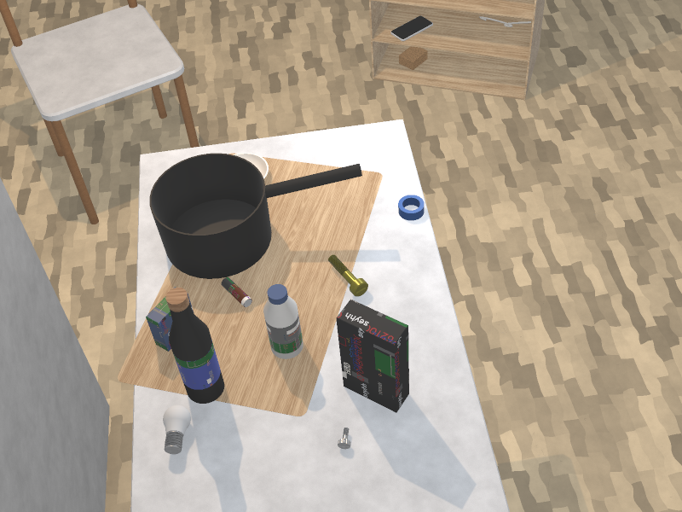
camera distance: the box located at x=374, y=355 less than the surface at x=170, y=206? -> yes
Q: distance between the bottle located at x=193, y=350 and the box located at x=374, y=355? -> roughly 0.26m
So how far away from us is the pot located at x=219, y=206 in this picture? -> roughly 1.69m
For this image, determine the depth of the bottle located at x=193, y=350. -> roughly 1.30m
How far into the scene is the surface at x=173, y=344, counting from the camera? -> roughly 1.31m
